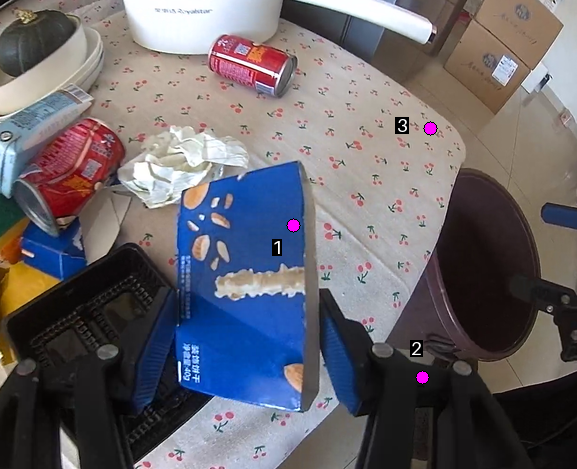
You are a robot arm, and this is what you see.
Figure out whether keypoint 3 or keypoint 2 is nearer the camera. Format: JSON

{"value": "keypoint 2"}

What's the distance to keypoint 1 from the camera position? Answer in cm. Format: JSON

{"value_cm": 10}

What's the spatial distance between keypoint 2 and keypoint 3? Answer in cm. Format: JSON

{"value_cm": 34}

